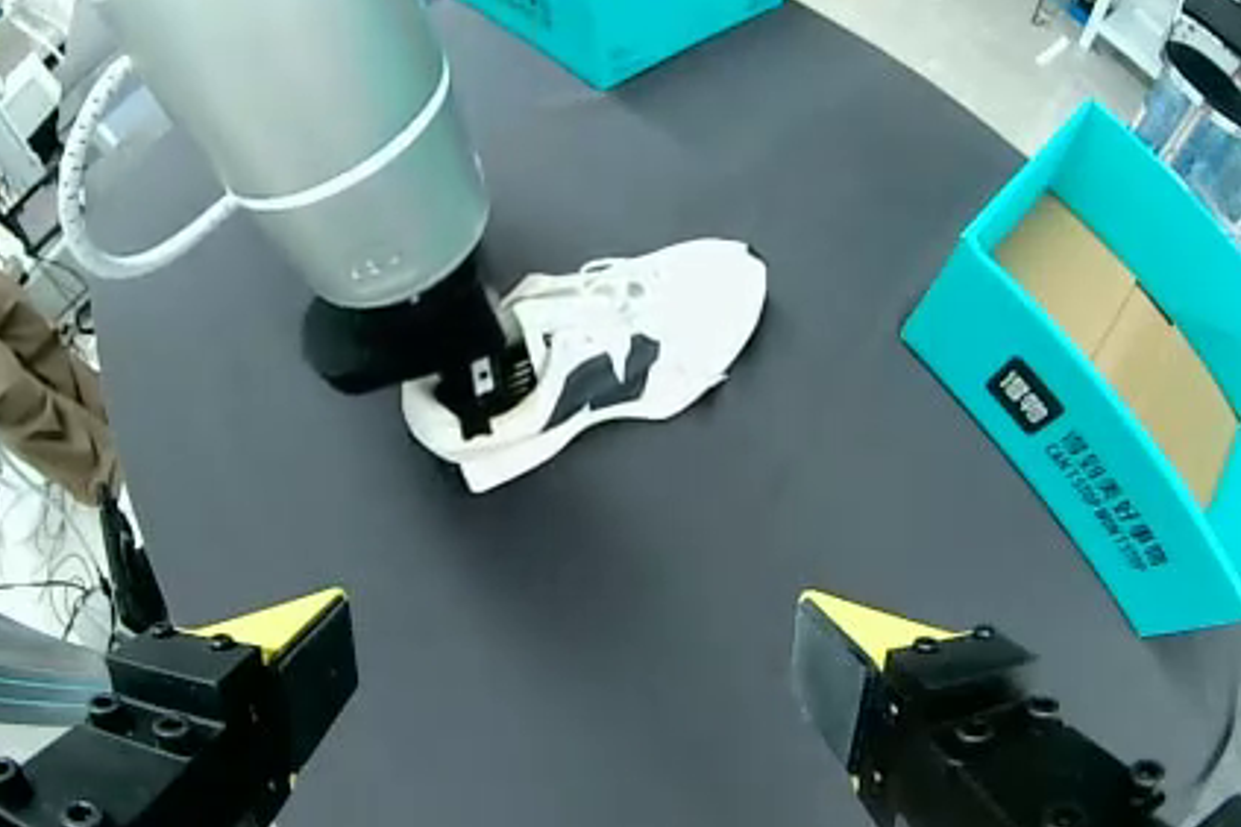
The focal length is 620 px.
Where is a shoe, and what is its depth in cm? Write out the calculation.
Location: (632, 338)
Edges: (558, 277), (615, 418)
Apparent span = √((615 − 558)² + (418 − 277)²) = 152 px
Real span ≈ 10.9 cm
Distance = focal length × real span / apparent span = 620 × 10.9 / 152 = 44.5 cm
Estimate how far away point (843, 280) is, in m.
0.494
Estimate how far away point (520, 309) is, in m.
0.417
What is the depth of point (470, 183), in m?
0.245
